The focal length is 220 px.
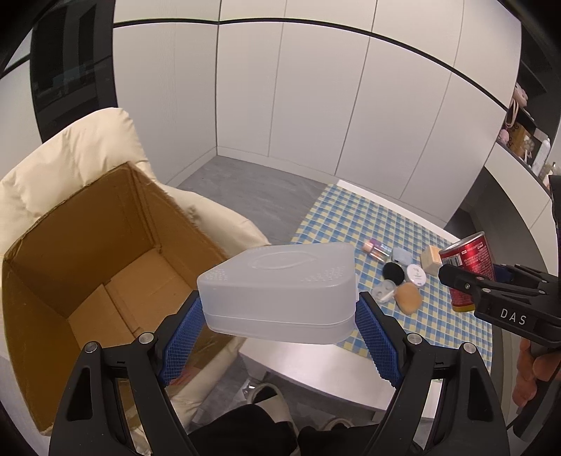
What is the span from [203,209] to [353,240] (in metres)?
0.315

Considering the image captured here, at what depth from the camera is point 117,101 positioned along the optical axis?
56.4 cm

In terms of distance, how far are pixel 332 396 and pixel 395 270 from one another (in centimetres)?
27.6

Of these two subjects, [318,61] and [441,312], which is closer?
[441,312]

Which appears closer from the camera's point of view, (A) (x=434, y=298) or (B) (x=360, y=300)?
(B) (x=360, y=300)

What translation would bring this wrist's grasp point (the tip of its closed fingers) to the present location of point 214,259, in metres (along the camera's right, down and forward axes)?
(-0.069, -0.012, 0.095)

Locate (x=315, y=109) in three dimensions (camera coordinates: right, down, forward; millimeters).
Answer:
(208, -715, 1037)

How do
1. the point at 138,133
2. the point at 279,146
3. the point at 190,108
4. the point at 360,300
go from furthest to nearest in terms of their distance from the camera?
the point at 279,146 > the point at 190,108 > the point at 138,133 > the point at 360,300

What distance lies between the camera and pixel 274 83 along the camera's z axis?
0.992 m

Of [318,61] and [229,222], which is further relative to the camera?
[318,61]

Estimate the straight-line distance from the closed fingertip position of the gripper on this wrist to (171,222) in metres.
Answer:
0.211

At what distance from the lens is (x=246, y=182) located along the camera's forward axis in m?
1.315

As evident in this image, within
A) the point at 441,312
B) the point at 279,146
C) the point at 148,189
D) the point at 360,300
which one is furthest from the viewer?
the point at 279,146

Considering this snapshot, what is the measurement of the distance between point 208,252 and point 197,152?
1.289 m

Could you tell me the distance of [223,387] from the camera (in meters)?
0.591

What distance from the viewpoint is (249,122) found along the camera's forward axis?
48.58 inches

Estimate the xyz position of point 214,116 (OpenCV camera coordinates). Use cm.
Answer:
(-43.3, -82.4, 125.4)

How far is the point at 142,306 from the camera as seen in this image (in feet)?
1.082

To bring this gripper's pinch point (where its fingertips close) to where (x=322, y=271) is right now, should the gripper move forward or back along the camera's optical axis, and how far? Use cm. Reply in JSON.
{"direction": "back", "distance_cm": 2.6}

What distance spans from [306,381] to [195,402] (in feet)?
0.627

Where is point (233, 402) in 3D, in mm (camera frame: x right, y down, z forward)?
(-151, 554, 560)

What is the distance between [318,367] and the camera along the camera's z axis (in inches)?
10.83

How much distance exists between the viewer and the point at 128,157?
14.72 inches

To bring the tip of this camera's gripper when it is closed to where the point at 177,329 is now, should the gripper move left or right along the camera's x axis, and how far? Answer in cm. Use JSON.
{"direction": "left", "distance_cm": 4.1}

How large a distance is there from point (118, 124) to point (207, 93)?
97.4 cm

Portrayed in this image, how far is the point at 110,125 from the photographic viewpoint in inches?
12.75

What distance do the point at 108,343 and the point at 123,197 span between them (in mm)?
266
